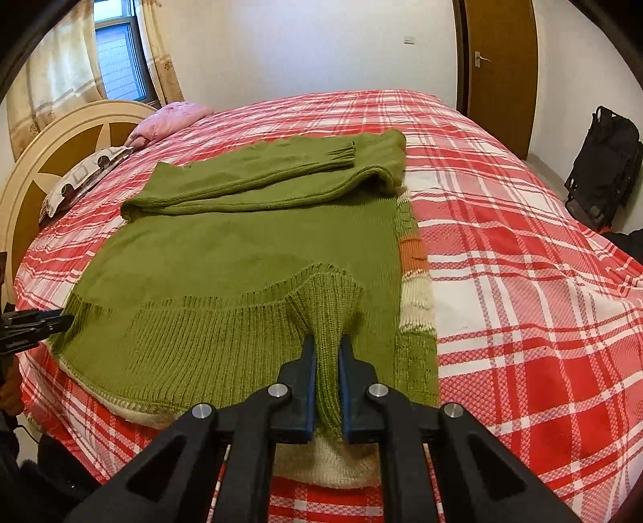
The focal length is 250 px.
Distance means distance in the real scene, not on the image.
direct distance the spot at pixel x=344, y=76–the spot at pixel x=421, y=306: 227.0 cm
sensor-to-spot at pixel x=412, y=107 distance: 55.7 cm
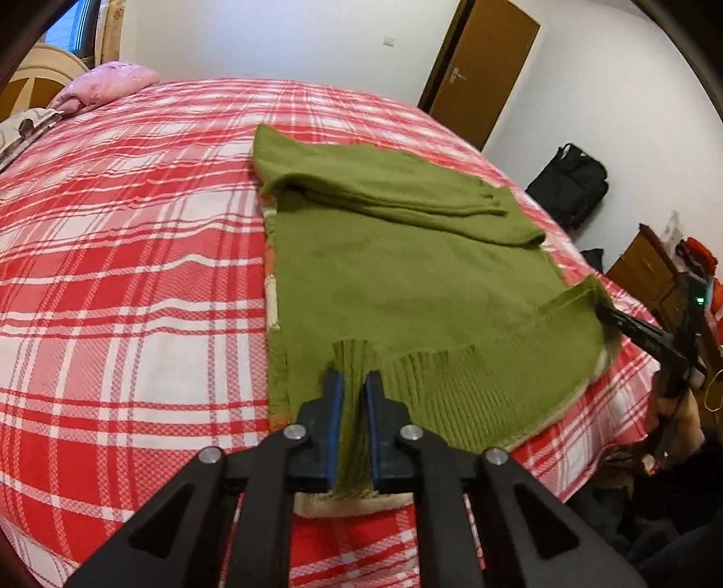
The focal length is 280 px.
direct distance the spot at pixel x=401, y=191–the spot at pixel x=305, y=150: 13.5 cm
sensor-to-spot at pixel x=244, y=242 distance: 19.8 cm
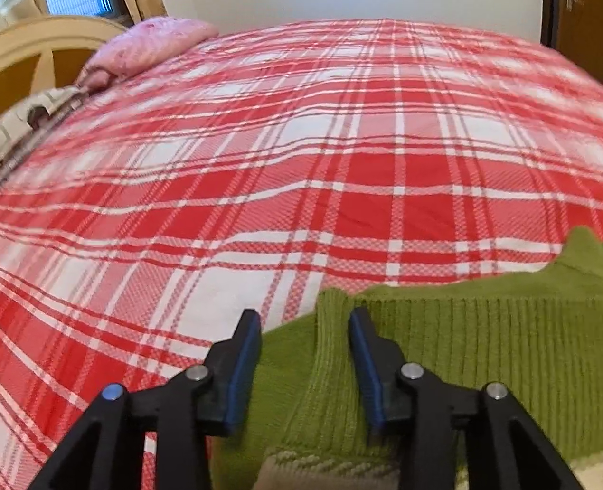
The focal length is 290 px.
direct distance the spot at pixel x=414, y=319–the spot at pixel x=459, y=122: 19.6 cm
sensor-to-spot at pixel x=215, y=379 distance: 7.6 cm
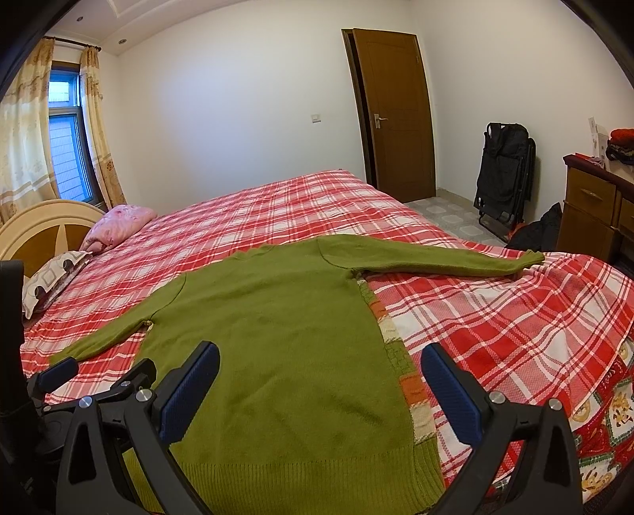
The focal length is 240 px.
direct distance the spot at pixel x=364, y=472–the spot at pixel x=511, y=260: 44.2 cm
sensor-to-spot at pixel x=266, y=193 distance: 121.6 cm
